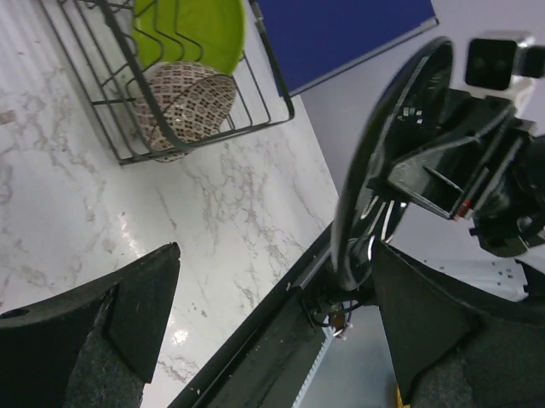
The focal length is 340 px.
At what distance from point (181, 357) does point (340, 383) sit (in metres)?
0.368

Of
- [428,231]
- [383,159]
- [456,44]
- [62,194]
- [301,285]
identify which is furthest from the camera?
[428,231]

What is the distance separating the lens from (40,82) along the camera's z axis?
0.303 metres

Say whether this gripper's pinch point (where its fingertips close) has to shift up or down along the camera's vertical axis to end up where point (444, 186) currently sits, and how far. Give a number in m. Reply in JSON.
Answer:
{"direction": "up", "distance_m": 0.033}

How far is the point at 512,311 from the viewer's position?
68 millimetres

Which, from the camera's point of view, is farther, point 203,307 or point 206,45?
point 203,307

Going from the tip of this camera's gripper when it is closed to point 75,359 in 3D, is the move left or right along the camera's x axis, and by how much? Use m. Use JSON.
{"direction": "left", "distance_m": 0.043}

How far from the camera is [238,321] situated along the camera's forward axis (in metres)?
0.434

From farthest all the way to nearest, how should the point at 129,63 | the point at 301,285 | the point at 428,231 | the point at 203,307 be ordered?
the point at 428,231, the point at 301,285, the point at 203,307, the point at 129,63

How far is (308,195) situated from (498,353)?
63.9 centimetres

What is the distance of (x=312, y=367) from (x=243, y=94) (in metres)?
0.477

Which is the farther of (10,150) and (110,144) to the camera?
(110,144)

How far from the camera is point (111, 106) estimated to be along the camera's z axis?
359mm

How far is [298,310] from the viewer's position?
1.805ft

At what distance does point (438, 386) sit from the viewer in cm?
8.6

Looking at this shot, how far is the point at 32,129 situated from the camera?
28.7 centimetres

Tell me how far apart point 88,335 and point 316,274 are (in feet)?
1.837

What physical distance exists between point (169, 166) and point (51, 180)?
137 mm

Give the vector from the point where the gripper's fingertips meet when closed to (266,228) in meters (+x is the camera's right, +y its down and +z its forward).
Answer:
(-0.016, 0.018, 0.391)

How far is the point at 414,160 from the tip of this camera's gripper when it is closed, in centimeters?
13.8

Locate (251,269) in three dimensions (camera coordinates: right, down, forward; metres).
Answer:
(-0.037, 0.094, 0.484)

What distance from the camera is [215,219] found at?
0.449 metres

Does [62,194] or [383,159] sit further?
[62,194]

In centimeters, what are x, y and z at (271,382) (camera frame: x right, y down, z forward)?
(-0.8, 24.0, 45.0)

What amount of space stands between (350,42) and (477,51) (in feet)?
1.227

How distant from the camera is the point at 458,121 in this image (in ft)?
0.853

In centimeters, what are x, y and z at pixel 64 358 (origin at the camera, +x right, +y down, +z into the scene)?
(-4.5, 3.2, 6.9)
